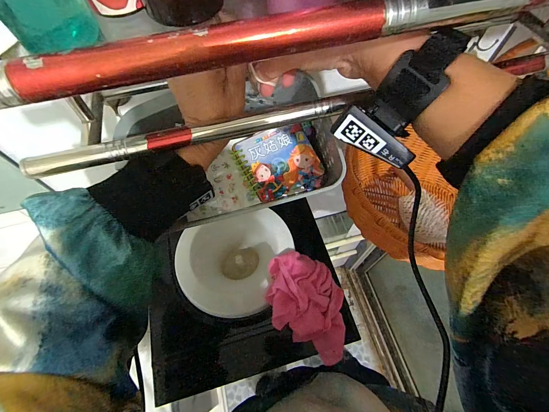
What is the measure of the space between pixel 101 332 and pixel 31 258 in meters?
0.073

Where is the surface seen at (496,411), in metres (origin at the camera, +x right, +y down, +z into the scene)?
(0.161, 0.150, 0.195)

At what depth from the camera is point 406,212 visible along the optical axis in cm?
41.3

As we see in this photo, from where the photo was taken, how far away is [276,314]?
1.183ft

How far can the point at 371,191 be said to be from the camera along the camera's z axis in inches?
20.96

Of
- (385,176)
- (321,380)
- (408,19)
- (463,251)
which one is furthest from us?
(385,176)

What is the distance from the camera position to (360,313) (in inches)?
54.10

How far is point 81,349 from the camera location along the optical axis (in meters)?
0.184

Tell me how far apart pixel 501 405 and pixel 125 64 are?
316mm

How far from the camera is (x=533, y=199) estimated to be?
5.91 inches

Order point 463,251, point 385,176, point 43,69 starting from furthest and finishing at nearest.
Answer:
point 385,176 → point 463,251 → point 43,69

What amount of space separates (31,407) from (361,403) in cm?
26.0

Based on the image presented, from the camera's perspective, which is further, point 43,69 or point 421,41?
point 421,41

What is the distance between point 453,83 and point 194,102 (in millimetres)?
200

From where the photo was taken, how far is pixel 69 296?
19.5 centimetres

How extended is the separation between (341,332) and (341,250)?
82.5 centimetres

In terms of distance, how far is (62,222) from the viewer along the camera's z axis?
19.5 cm

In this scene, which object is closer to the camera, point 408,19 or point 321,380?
point 408,19

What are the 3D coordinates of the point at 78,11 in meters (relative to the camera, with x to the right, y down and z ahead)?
(-0.115, -0.114, 0.158)

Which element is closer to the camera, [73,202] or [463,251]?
[463,251]

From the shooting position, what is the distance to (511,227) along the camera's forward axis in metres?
0.159

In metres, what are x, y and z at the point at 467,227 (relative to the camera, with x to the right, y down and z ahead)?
(0.129, 0.014, 0.180)

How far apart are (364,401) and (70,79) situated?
336mm
